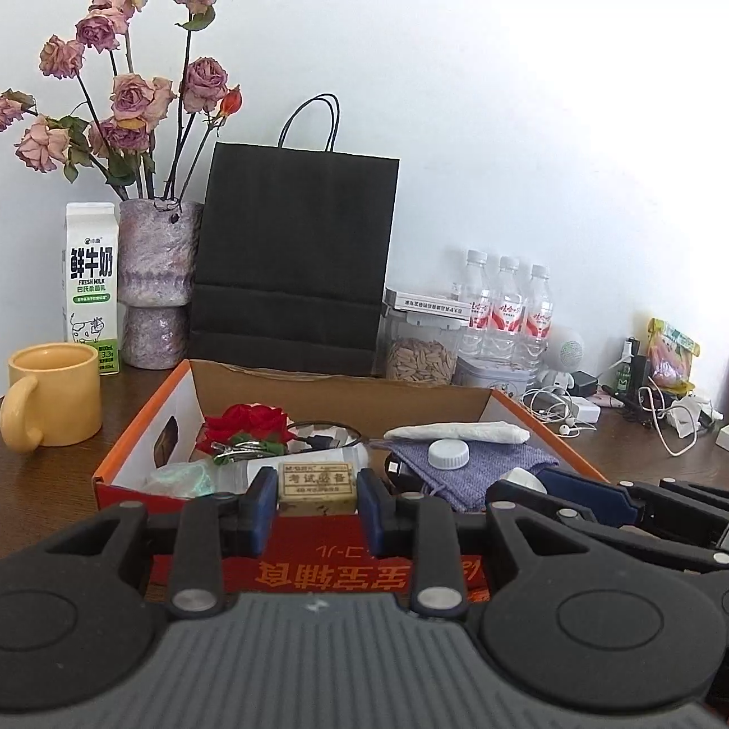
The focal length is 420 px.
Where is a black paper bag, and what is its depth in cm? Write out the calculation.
Location: (294, 239)
Edges: (201, 231), (387, 254)
Apparent span = sqrt((387 - 201)^2 + (254 - 231)^2) = 187 px
Real span: about 24.8 cm
Depth = focal length * real span / apparent span = 420 * 24.8 / 187 = 55.7 cm
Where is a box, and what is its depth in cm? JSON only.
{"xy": [91, 226], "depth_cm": 45.8}
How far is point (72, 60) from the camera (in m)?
0.363
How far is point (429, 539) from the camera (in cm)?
7.9
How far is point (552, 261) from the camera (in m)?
0.652
